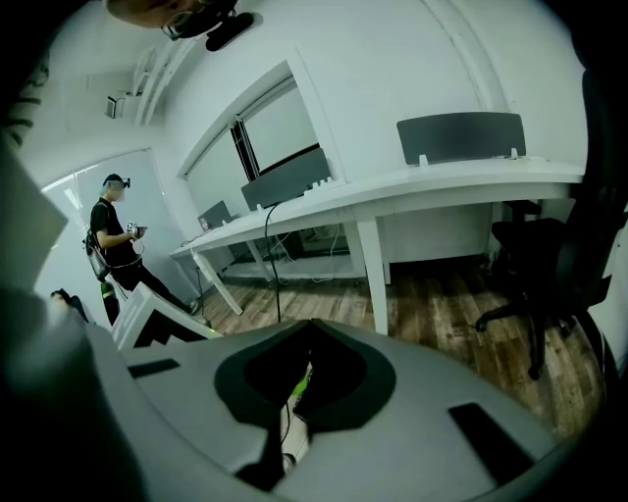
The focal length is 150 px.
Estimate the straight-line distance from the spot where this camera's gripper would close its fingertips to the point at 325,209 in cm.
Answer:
29.9

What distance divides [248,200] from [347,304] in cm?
114.8

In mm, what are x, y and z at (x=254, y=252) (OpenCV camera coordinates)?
(-585, 36, 1434)

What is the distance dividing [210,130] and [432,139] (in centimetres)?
184.3

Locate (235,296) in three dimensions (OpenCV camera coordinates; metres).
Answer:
(-0.882, 0.541, 1.530)

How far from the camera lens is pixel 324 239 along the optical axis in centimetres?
203.6

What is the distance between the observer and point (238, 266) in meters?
2.20

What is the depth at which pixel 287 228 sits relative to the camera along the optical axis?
1.586ft

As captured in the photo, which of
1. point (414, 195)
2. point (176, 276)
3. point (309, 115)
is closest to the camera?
point (414, 195)

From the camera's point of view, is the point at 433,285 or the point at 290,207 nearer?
the point at 290,207

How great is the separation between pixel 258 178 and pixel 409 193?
1070 mm

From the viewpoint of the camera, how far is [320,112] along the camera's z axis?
0.72 m

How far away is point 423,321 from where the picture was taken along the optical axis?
2.191ft

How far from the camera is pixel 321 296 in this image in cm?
113.7

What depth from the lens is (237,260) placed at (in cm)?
243.8

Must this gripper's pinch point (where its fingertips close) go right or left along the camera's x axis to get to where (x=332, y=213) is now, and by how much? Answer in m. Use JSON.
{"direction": "right", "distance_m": 0.058}

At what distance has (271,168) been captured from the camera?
1240 mm

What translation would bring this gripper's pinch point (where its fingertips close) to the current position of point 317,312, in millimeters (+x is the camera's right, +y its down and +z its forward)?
(38, 394, 893)

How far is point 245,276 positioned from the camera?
1.88 metres

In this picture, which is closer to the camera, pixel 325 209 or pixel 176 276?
pixel 325 209

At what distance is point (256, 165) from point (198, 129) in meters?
0.83

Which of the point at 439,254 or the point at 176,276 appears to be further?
the point at 176,276

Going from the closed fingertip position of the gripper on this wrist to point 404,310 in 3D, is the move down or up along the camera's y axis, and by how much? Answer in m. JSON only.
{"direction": "down", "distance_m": 0.318}

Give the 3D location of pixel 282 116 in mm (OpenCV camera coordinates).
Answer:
(-254, -1092, 971)

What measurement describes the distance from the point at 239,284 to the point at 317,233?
4.564 ft

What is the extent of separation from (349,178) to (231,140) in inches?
50.11

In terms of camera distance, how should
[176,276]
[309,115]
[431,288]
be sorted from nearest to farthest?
1. [309,115]
2. [431,288]
3. [176,276]
